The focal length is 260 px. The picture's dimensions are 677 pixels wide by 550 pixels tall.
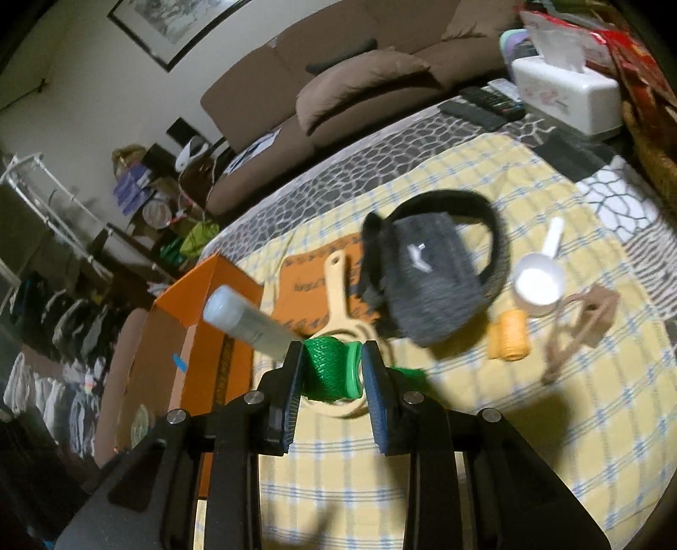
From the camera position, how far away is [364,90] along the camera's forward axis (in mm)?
726

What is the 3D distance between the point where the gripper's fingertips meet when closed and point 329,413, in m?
0.094

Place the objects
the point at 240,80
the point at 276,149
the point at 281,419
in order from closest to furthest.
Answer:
the point at 281,419 → the point at 276,149 → the point at 240,80

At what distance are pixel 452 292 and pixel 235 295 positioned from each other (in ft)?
0.527

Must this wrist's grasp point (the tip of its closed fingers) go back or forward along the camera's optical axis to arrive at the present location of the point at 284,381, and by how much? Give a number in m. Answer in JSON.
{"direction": "back", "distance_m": 0.040}

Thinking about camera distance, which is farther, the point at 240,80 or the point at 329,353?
the point at 240,80

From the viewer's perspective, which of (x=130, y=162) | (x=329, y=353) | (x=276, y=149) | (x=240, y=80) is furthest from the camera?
(x=130, y=162)

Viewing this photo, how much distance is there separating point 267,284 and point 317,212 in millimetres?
149

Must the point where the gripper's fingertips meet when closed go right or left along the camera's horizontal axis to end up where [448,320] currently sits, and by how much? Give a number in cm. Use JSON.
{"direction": "right", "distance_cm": 6.9}

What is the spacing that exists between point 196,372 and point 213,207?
3.564 feet

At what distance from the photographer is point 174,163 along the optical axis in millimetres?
1471

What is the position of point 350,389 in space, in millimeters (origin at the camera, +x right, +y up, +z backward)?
(8, -49, -111)

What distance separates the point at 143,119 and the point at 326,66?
145.9 centimetres

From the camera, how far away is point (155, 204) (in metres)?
1.389

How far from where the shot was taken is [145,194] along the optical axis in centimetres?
139.2

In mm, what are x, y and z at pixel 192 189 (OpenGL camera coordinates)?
(-689, 452, -1098)

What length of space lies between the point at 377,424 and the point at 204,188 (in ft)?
4.441

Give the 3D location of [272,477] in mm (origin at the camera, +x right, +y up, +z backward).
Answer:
(-59, -193, -198)

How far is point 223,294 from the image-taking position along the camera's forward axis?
0.643 feet

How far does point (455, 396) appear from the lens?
0.541 feet

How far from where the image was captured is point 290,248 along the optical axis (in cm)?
40.1

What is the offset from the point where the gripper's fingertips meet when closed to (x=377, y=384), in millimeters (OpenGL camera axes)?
(14, 1, 45)

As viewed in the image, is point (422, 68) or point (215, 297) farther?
point (422, 68)

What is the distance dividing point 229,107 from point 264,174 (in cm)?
76.5

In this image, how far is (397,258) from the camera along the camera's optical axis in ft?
0.662

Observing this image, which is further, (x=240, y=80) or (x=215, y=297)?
(x=240, y=80)

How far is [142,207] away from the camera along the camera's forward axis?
55.38 inches
